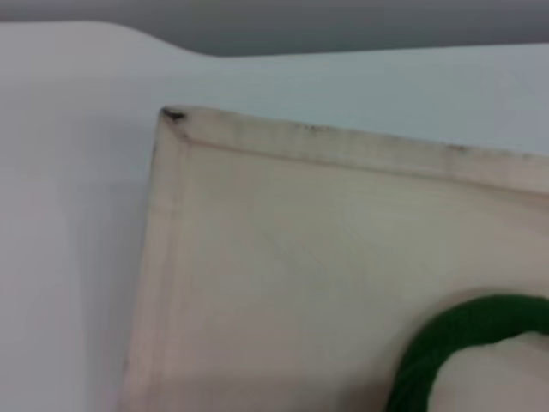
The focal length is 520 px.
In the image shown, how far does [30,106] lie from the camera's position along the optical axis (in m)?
0.265

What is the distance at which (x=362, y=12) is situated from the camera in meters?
0.324

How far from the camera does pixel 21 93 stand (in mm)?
266
